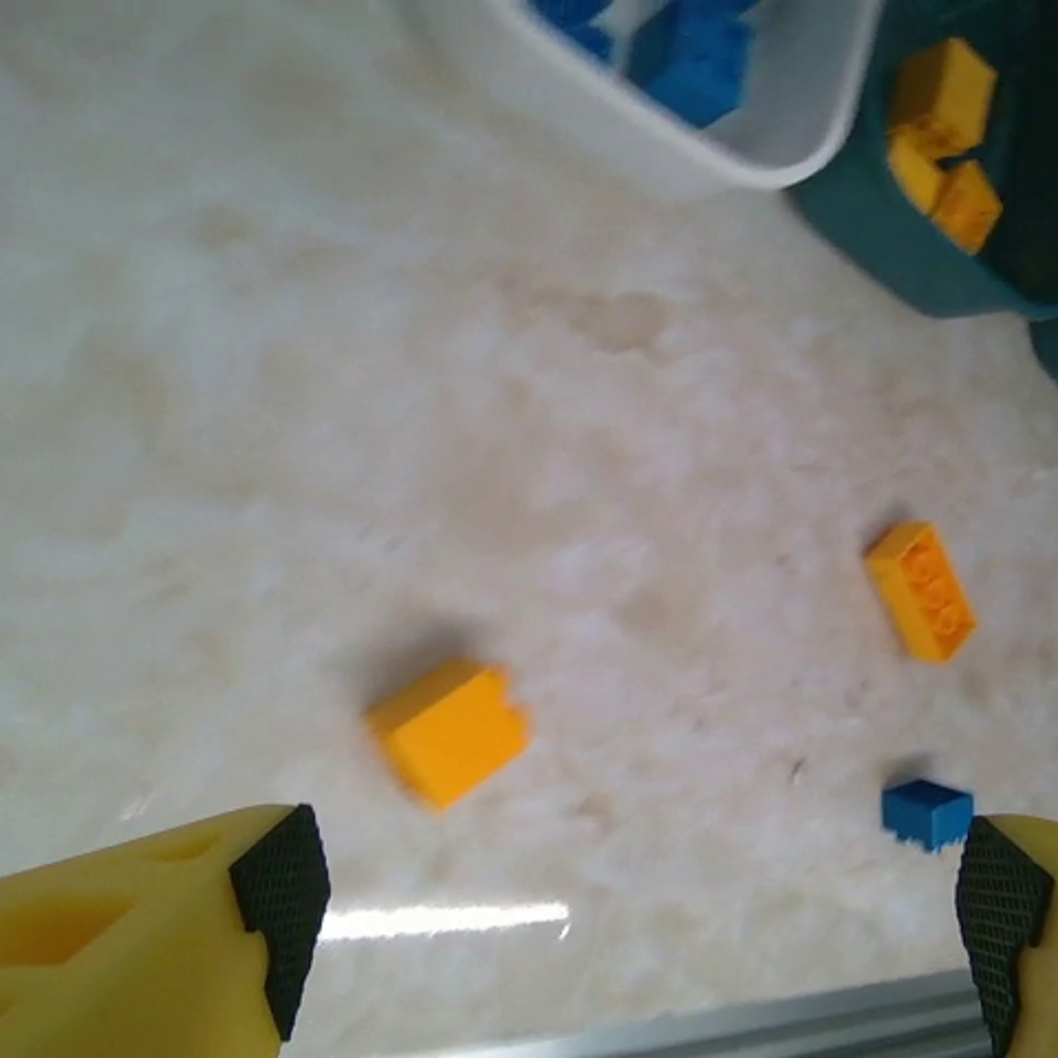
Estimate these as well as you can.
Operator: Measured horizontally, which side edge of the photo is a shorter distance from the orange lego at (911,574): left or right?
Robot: right
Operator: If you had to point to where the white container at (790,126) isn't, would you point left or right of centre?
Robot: left
